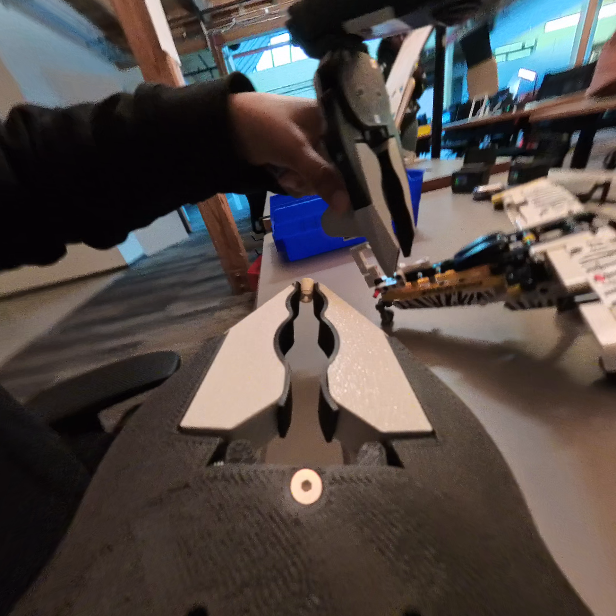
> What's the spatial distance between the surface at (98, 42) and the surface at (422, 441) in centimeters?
~630.2 centimetres
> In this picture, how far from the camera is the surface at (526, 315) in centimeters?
Roughly 25.0 centimetres.
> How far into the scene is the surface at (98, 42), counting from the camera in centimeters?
382.8 centimetres.
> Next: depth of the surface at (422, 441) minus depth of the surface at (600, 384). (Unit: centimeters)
That's about -11.7 centimetres.
